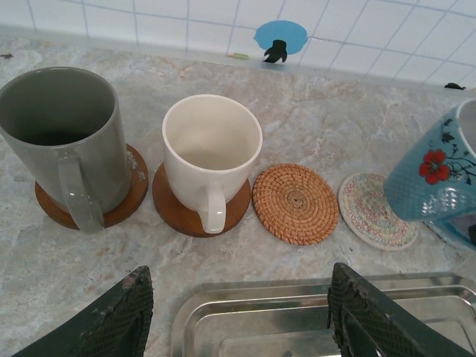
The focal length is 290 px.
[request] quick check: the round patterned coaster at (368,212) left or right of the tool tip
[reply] Right
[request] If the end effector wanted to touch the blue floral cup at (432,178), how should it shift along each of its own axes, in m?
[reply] 0.163m right, 0.038m down, 0.147m forward
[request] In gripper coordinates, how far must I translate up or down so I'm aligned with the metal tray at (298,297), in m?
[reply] 0.162m down
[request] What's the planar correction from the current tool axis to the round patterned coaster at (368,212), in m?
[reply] 0.159m right, 0.127m down
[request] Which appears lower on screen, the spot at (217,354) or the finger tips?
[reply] The spot at (217,354)
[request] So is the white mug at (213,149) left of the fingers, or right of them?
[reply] Left
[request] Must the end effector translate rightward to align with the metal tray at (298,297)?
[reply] Yep
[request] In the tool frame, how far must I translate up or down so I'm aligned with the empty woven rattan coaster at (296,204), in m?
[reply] 0.111m down
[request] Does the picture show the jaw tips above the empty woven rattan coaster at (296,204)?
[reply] Nope
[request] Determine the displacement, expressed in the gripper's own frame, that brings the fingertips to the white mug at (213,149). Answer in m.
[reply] 0.027m left, 0.035m down, 0.207m forward
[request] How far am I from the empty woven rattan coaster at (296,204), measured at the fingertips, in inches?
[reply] 10.2in
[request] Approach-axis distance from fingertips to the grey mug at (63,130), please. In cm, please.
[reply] 18.2cm
